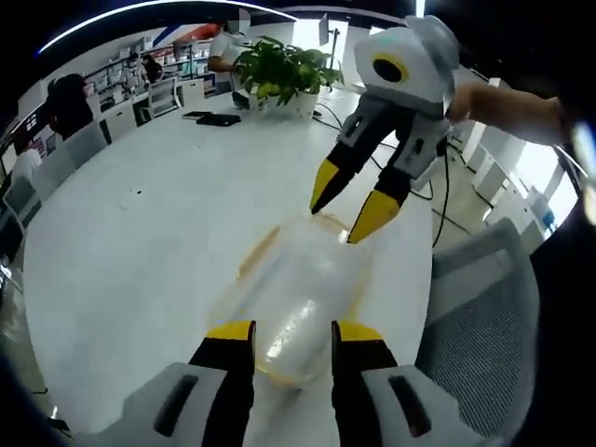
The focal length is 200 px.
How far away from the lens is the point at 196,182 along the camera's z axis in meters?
0.361

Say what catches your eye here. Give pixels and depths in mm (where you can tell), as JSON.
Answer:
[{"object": "clear container", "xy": [296, 303]}, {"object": "white counter", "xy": [131, 251], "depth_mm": 240}]

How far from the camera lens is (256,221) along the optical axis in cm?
31.0

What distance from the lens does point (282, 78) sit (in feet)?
1.660

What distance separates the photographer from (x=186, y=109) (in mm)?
745

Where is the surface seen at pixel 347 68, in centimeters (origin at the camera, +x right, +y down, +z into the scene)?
(119.2, -364.2, 318.9)

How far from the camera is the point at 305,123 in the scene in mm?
633

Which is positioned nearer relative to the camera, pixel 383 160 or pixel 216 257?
pixel 216 257

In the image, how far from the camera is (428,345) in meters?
0.205

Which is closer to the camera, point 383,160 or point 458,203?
point 383,160

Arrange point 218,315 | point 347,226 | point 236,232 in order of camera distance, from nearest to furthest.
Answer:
1. point 218,315
2. point 236,232
3. point 347,226

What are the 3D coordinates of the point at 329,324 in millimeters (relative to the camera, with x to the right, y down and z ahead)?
(41, 113, 216)

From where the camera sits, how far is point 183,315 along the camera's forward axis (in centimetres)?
19.9

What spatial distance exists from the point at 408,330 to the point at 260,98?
0.690 meters

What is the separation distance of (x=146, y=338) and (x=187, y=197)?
0.841 ft

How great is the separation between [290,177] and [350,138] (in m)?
0.250

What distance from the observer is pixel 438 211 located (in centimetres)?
175.4

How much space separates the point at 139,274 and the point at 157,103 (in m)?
3.214
